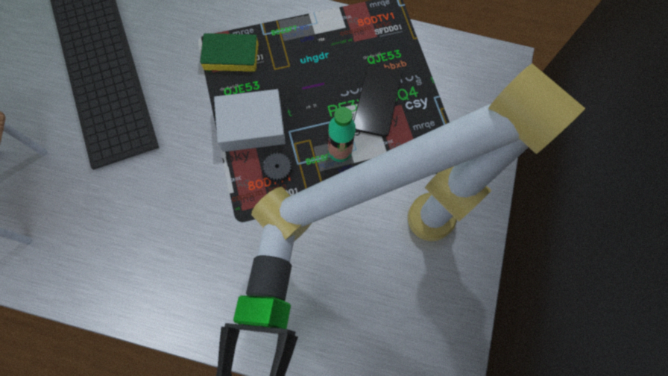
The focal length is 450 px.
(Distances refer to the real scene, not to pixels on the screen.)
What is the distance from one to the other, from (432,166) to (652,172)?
10.84 inches

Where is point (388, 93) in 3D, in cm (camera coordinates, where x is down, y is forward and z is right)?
(-19.5, 93.0, 11.2)

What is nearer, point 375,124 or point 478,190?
point 478,190

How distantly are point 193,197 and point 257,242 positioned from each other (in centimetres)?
15.4

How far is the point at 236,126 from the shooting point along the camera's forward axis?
0.858m

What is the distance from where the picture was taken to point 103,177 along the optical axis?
2.853ft

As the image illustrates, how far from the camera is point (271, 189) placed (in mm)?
870

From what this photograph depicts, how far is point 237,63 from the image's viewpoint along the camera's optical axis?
3.024ft

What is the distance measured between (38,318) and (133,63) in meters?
1.242

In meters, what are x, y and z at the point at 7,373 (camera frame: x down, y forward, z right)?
(0.660, 1.607, -1.162)

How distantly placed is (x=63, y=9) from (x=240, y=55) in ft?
1.326

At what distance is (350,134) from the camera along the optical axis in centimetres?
78.4

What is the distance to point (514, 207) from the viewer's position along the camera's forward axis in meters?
1.018

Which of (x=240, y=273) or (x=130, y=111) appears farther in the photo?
(x=130, y=111)

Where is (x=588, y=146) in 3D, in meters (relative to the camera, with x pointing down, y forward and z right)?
(-0.068, 0.741, 0.419)

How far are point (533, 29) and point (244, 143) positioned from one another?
179.0 centimetres

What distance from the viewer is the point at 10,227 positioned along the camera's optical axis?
0.836m

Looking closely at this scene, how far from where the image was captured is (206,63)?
3.029 feet

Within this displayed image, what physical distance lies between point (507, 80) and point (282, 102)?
478 millimetres

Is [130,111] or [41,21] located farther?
[41,21]

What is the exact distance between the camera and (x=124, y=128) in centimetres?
88.4

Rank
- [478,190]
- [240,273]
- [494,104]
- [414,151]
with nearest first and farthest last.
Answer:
[494,104], [414,151], [478,190], [240,273]

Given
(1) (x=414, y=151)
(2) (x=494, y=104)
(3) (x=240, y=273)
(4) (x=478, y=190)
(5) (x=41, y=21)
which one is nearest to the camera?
(2) (x=494, y=104)
